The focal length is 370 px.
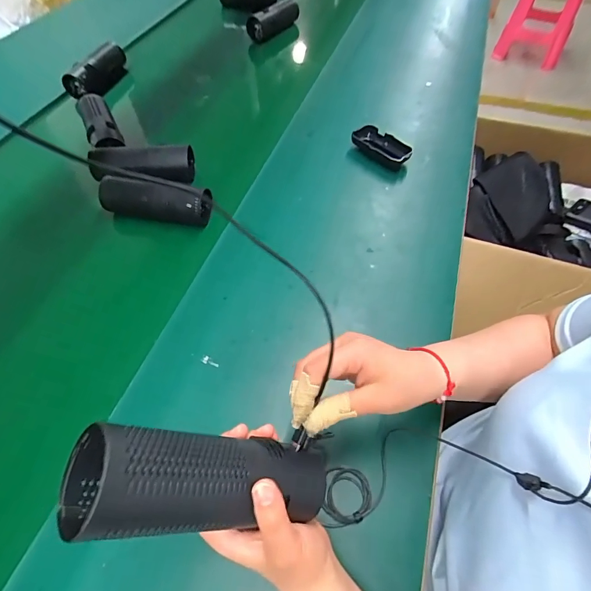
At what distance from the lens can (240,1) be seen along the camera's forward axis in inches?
45.53

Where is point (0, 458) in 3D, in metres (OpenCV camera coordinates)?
(-0.377, 0.208, 0.469)

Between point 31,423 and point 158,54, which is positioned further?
point 158,54

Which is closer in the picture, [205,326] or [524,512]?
[524,512]

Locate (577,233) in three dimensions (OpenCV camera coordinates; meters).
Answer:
(0.596, -0.131, 0.773)

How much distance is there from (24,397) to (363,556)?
47.7 centimetres

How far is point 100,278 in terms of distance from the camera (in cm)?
53.2

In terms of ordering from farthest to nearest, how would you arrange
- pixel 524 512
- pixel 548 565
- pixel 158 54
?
1. pixel 158 54
2. pixel 524 512
3. pixel 548 565

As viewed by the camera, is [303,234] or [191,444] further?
[303,234]

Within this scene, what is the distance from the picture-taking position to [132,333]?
0.552 metres

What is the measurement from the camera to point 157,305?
1.799 feet

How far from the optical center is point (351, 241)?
1.805 ft

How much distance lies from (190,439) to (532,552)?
0.215 meters

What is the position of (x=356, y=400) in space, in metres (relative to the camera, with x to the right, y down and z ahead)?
(0.046, 0.079, 0.276)

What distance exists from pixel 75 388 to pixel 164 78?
3.982 feet

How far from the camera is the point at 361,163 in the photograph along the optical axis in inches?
25.47

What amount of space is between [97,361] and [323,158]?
48.5cm

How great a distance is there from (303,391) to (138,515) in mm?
128

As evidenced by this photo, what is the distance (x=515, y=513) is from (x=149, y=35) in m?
1.530

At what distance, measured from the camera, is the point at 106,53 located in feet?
2.811

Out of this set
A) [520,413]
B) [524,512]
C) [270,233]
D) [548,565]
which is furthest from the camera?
[270,233]

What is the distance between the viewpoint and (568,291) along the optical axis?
2.006ft

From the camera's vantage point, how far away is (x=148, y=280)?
1.766 feet
